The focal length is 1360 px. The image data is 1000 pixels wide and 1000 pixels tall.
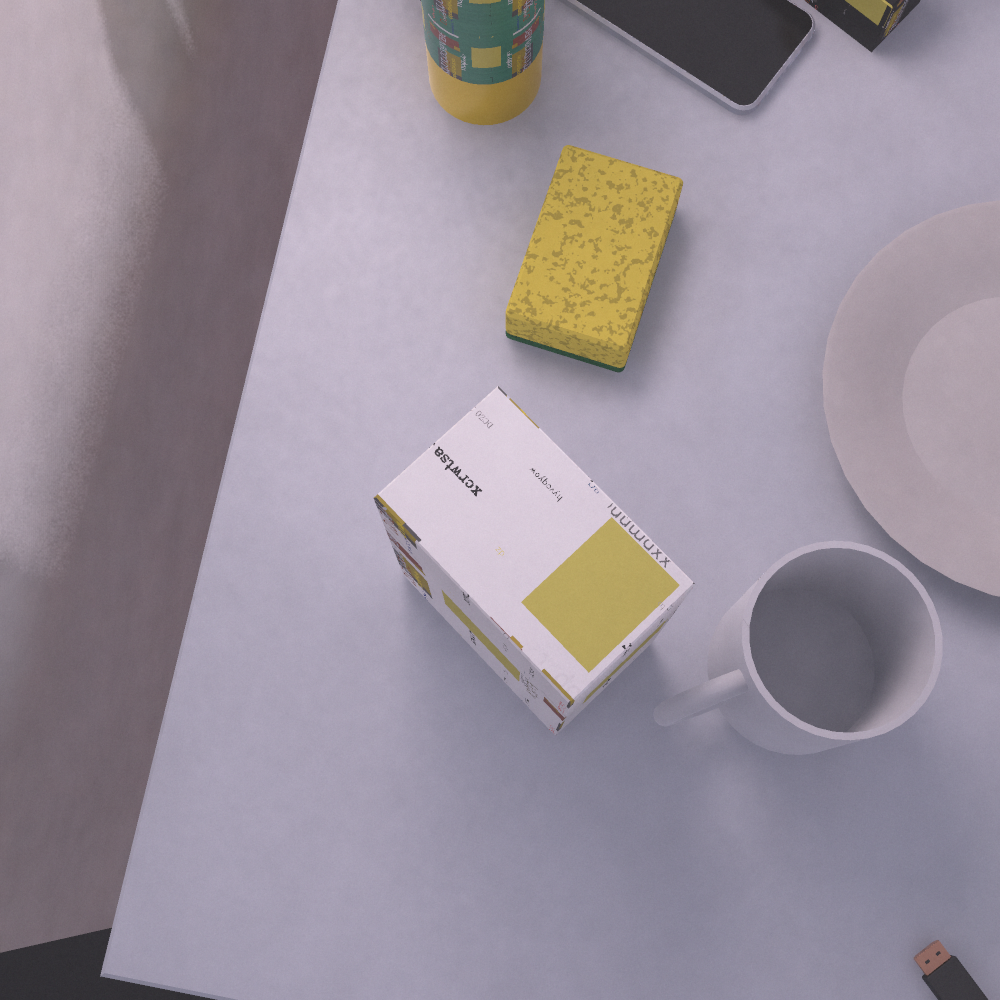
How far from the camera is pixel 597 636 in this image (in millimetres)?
498

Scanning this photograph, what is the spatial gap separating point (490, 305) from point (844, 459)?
0.192 meters

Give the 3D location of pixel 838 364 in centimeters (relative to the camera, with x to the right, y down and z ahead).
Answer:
(16.5, -6.6, 66.4)

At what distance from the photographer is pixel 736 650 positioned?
0.568 metres

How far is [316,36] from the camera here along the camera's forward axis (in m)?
1.017

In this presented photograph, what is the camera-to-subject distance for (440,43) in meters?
0.660

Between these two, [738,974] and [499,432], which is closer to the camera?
[499,432]

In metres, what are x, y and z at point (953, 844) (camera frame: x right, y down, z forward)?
(0.209, 0.159, 0.630)

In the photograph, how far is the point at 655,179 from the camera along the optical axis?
0.675 meters

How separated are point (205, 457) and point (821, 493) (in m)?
0.436

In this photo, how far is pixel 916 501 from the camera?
25.87 inches

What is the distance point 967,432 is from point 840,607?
0.111 m

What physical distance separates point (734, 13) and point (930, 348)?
8.21 inches

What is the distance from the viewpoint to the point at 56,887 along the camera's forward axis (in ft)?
2.529

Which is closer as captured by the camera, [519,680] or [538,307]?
[519,680]

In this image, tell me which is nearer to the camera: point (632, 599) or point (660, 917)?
point (632, 599)

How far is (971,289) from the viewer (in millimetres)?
689

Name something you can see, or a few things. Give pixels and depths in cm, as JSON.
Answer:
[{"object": "box", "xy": [529, 559], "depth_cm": 50.5}, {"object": "sponge", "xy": [592, 258], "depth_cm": 66.5}]
